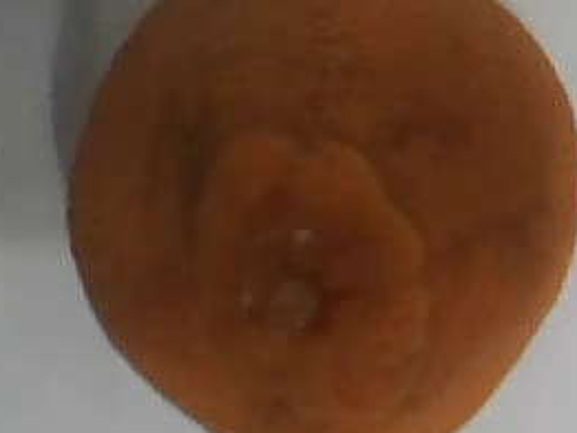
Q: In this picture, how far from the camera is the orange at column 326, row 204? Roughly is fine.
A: 0.14 metres
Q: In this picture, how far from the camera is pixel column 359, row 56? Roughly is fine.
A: 0.16 metres
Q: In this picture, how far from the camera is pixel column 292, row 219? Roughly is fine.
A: 0.14 metres
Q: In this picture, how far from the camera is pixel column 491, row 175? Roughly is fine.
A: 0.16 metres
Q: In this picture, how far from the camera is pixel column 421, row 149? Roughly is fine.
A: 0.15 metres
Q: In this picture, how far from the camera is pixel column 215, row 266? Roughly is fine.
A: 0.15 metres
